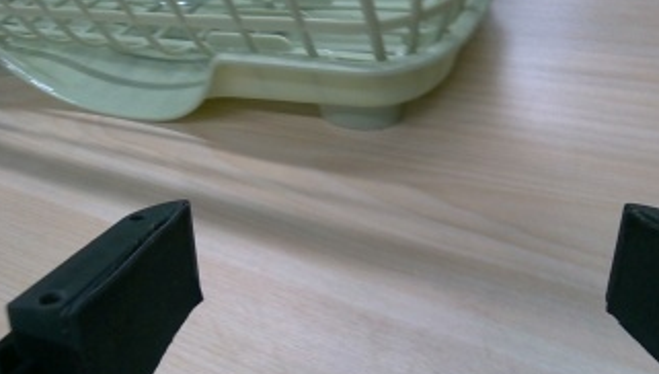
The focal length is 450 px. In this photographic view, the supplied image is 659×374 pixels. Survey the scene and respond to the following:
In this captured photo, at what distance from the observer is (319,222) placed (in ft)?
0.635

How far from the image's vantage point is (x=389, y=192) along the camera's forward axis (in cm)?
19.6

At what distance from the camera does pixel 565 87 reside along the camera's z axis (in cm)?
21.5

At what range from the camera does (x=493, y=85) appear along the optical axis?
0.227m

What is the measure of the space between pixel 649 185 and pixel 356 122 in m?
0.131

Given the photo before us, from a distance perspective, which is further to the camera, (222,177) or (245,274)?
(222,177)

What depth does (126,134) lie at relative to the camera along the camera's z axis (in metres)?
0.266

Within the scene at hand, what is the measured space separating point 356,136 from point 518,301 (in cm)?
11.0

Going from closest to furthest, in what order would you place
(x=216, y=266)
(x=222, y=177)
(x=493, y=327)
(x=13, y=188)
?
(x=493, y=327)
(x=216, y=266)
(x=222, y=177)
(x=13, y=188)

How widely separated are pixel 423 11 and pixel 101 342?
155 millimetres

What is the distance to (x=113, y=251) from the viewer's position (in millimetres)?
73

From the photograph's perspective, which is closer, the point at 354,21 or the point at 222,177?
the point at 354,21

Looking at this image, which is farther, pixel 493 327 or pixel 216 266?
pixel 216 266

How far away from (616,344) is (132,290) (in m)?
0.143

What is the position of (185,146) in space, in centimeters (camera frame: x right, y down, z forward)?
(-7.7, -2.2, 24.7)

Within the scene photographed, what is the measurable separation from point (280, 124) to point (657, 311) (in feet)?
0.640

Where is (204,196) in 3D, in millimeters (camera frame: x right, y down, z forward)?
(-60, 4, 219)

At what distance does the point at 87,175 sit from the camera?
249 millimetres

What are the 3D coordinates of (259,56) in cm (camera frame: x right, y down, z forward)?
(-3.0, -5.7, 19.6)

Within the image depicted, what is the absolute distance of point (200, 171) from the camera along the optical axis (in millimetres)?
232

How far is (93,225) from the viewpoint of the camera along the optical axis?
22.3 centimetres

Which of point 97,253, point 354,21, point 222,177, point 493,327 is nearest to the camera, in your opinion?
point 97,253

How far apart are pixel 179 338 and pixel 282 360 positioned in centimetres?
4.2
